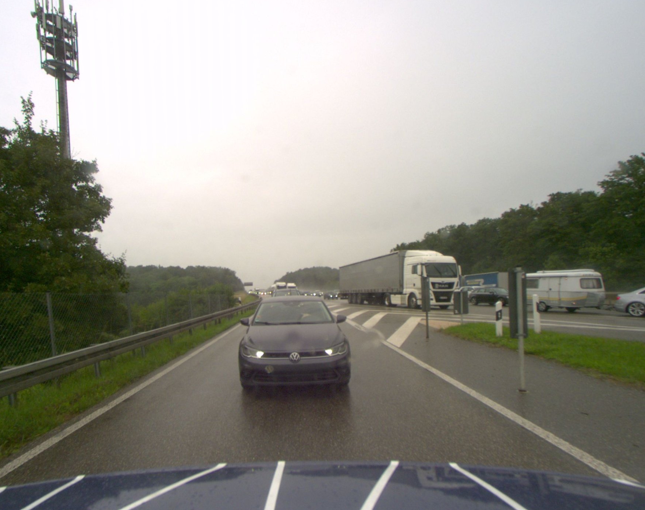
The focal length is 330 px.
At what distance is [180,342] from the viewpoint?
1091 cm

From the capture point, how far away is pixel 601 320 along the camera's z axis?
48.8 feet

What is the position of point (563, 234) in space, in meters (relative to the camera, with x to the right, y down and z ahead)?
(51.65, -3.74, 81.49)

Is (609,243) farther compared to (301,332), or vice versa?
(609,243)

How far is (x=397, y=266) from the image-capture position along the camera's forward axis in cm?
2499

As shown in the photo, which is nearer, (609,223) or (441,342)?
(441,342)

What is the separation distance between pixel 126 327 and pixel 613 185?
8726cm

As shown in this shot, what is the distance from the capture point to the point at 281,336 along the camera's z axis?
18.1 ft

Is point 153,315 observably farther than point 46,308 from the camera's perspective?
Yes

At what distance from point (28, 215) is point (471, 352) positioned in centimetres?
1106

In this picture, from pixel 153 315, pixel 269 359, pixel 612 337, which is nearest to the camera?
pixel 269 359

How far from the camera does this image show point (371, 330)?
1266 centimetres

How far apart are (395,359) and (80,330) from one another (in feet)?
24.4

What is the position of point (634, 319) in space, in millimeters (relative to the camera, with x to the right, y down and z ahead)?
(12507, 2729, 15146)

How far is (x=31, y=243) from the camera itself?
690 cm

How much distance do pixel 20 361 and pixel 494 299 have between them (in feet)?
93.3

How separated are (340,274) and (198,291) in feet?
56.4

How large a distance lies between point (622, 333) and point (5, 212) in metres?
16.3

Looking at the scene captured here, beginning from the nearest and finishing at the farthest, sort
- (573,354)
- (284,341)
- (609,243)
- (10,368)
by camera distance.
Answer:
1. (284,341)
2. (10,368)
3. (573,354)
4. (609,243)

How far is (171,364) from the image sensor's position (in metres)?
7.74

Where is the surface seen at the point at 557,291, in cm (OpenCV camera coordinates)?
(1147, 193, 1813)

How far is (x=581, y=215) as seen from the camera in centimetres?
7385

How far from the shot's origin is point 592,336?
984 centimetres
